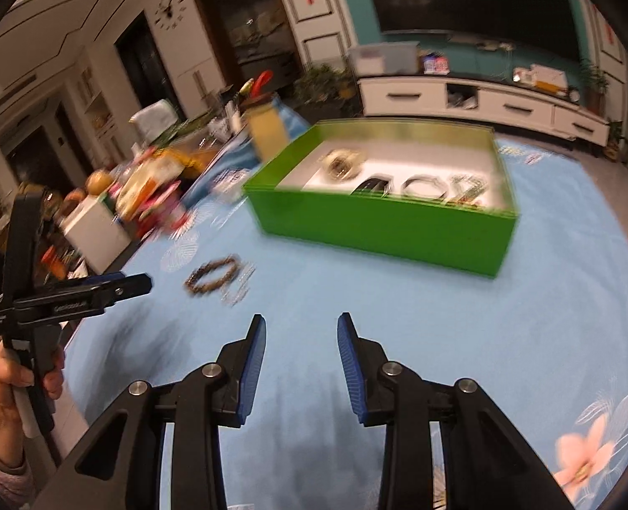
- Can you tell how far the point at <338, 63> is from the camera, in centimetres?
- The range from the camera to the point at <338, 63> is 163.7 centimetres.
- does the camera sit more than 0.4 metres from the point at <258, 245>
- no
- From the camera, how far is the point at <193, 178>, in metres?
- The camera sees the point at <193, 178> at a depth of 0.500 metres.
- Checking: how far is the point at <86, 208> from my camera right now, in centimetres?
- Along the camera's viewing axis, the point at <86, 208> is 34.0 centimetres out.
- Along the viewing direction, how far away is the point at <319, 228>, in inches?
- The estimated depth of the point at <319, 228> from the camera is 10.3 inches.
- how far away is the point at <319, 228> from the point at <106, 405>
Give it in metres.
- The segment joining the point at <106, 405> and the point at <319, 228> has a length of 0.317 metres.
